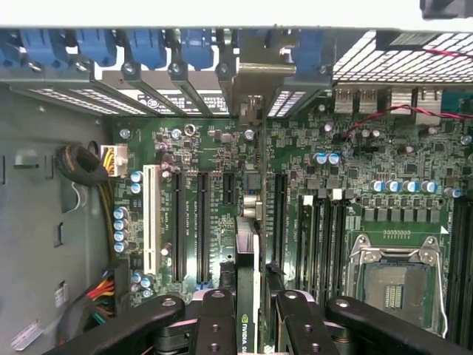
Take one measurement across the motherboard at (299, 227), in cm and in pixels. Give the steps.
Actual size ≈ 27.1 cm
Edge pixels: (115, 239), (453, 218)
Size in the image = √((453 - 115)² + (239 - 218)²) = 339 px
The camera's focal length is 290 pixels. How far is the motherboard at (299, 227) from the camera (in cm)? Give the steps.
Depth = focal length · actual size / size in the image = 290 · 27.1 / 339 = 23.2 cm
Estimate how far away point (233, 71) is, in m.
0.124
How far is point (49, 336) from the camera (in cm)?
17.3
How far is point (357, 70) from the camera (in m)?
0.169
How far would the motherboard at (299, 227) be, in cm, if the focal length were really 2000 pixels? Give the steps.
Depth = focal length · actual size / size in the image = 2000 · 27.1 / 339 = 159.9 cm
